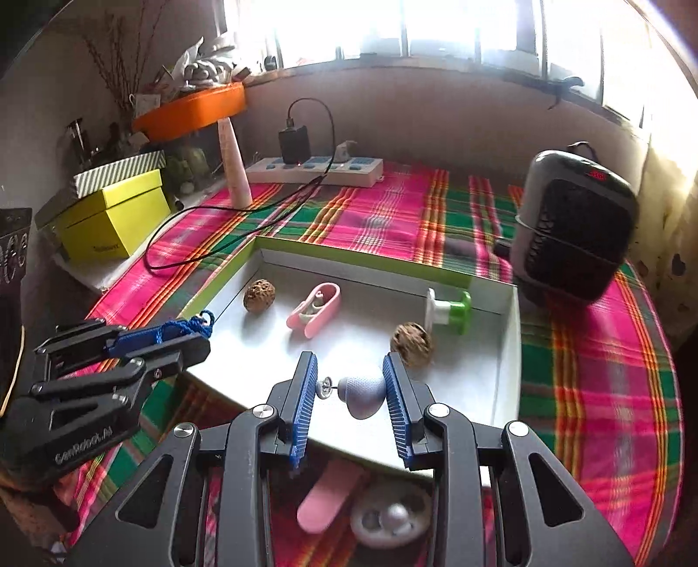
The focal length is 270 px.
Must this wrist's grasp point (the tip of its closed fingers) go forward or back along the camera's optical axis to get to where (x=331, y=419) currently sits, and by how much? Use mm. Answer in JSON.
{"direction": "forward", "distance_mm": 29}

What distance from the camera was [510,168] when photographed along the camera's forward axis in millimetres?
404

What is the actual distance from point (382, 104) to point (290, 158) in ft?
0.694

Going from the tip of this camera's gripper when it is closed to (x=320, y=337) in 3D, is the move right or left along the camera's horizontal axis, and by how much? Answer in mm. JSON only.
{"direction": "left", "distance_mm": 22}

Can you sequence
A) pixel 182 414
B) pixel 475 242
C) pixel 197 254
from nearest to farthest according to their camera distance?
pixel 182 414 < pixel 475 242 < pixel 197 254

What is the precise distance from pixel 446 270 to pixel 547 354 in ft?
0.372

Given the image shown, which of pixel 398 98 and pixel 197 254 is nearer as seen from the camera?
pixel 197 254

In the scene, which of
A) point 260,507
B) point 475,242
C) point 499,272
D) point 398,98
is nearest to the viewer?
point 260,507

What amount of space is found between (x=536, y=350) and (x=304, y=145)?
1.490 feet

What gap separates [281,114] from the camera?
492 mm

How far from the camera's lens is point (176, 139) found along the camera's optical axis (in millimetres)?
407

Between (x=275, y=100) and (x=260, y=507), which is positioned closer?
(x=260, y=507)

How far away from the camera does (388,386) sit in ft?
0.332

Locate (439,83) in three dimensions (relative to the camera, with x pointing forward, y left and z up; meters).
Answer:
(0.361, -0.170, 0.384)

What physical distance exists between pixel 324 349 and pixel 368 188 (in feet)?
0.922

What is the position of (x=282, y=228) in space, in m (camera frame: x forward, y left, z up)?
(0.324, 0.082, 0.080)

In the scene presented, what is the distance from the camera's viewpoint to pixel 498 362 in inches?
6.72

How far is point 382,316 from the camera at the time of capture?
0.212 m

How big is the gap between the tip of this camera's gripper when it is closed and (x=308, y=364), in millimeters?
29

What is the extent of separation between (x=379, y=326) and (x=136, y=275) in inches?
13.52

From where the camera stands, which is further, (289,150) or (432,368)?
(289,150)

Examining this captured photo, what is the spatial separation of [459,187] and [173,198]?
0.552 metres

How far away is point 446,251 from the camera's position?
0.264 meters

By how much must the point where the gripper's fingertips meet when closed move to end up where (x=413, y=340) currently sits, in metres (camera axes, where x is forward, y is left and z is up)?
(0.036, -0.041, 0.006)

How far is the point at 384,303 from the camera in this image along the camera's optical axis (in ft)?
0.727

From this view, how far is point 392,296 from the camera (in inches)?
8.88

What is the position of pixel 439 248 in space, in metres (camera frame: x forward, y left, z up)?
(0.267, -0.097, 0.046)
